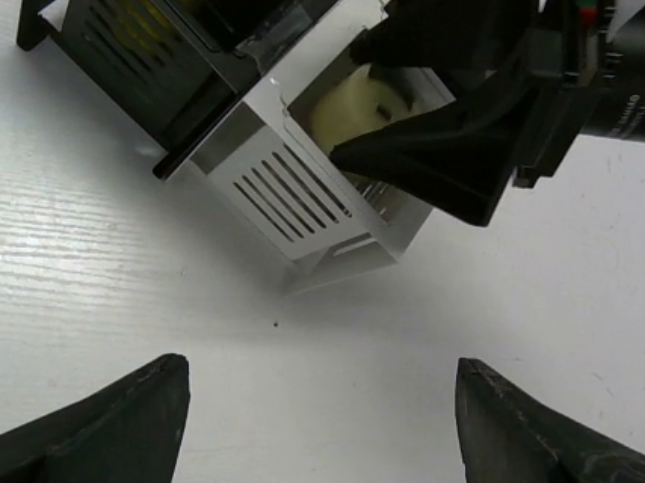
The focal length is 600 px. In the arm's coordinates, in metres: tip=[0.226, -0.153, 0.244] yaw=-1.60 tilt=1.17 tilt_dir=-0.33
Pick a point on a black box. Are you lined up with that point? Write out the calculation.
Black box: pixel (118, 32)
Going straight down, the gripper lands at: (103, 393)
Gap right in the picture ~ -0.025 m (as if seen from straight overhead; perspective puts the point's pixel right of the landing spot)
Gap up in the picture ~ 0.175 m
Picture right, in the arm's axes = (cos(yaw), sin(yaw)) = (cos(-1.60), sin(-1.60)) = (-0.029, -1.000)
Picture up, in the arm's axes = (-sin(yaw), cos(yaw)) = (1.000, -0.029)
Move = gap right * picture right + gap up * picture up = -0.025 * (-0.029, -1.000) + 0.175 * (1.000, -0.029) = (0.176, 0.020) m
New position = tip + move = (0.226, -0.153) + (0.176, 0.020) = (0.402, -0.133) m
Distance to move = sqrt(0.176**2 + 0.020**2) = 0.177 m
Lined up (within 0.02 m)? 0.177 >= 0.02, so no
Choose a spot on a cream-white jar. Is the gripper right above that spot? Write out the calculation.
Cream-white jar: pixel (360, 103)
Going straight down, the gripper lands at: (103, 393)
Gap right in the picture ~ 0.076 m
Gap up in the picture ~ 0.138 m
Picture right, in the arm's axes = (cos(yaw), sin(yaw)) = (cos(-1.60), sin(-1.60)) = (-0.029, -1.000)
Picture up, in the arm's axes = (-sin(yaw), cos(yaw)) = (1.000, -0.029)
Move = gap right * picture right + gap up * picture up = 0.076 * (-0.029, -1.000) + 0.138 * (1.000, -0.029) = (0.136, -0.080) m
New position = tip + move = (0.226, -0.153) + (0.136, -0.080) = (0.362, -0.233) m
Distance to move = sqrt(0.136**2 + (-0.080)**2) = 0.158 m
Lined up (within 0.02 m)? 0.158 >= 0.02, so no
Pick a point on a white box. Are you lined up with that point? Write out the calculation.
White box: pixel (307, 206)
Going straight down, the gripper lands at: (103, 393)
Gap right in the picture ~ 0.074 m
Gap up in the picture ~ 0.098 m
Picture right, in the arm's axes = (cos(yaw), sin(yaw)) = (cos(-1.60), sin(-1.60)) = (-0.029, -1.000)
Picture up, in the arm's axes = (-sin(yaw), cos(yaw)) = (1.000, -0.029)
Move = gap right * picture right + gap up * picture up = 0.074 * (-0.029, -1.000) + 0.098 * (1.000, -0.029) = (0.096, -0.077) m
New position = tip + move = (0.226, -0.153) + (0.096, -0.077) = (0.322, -0.230) m
Distance to move = sqrt(0.096**2 + (-0.077)**2) = 0.123 m
Lined up (within 0.02 m)? 0.123 >= 0.02, so no
